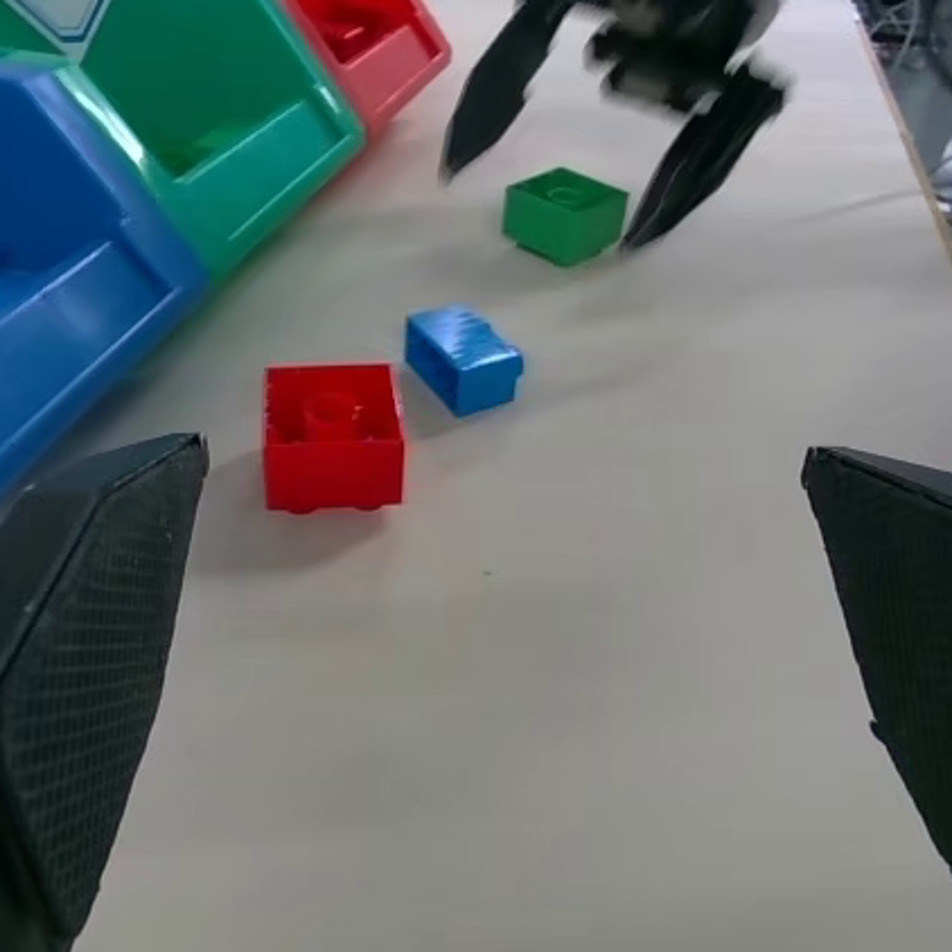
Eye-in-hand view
**Question:** Which one is deeper in the image, the red block at <332, 416> or the green block at <562, 213>?
**Answer:** the green block

**Question:** Determine whether the red block at <332, 416> is wider than 4.5 centimetres. Return a boolean.
**Answer:** false

**Question:** To pick up the green block at <562, 213>, how wide is it across? No need to be exact. Don't use digits.
**Answer:** four centimetres

**Question:** Could you work out the distance between the green block at <562, 213> and the wider green plastic double brick at <231, 172>? No need to be exact. Don't use digits.
**Answer:** eleven centimetres

